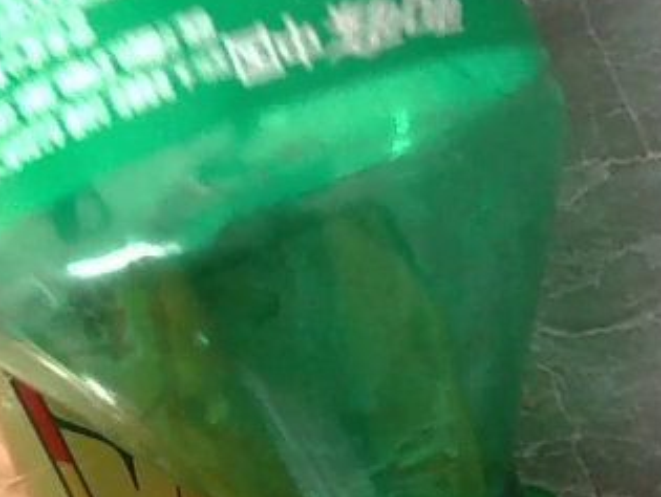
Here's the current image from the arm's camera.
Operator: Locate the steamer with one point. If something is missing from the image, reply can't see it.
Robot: can't see it
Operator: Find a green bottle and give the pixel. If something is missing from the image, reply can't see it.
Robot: column 227, row 118
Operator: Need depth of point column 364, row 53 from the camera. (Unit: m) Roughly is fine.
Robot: It's 0.06 m away.
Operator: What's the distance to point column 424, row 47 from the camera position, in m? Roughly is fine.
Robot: 0.07 m from the camera.
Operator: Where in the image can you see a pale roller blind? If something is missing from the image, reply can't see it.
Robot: can't see it
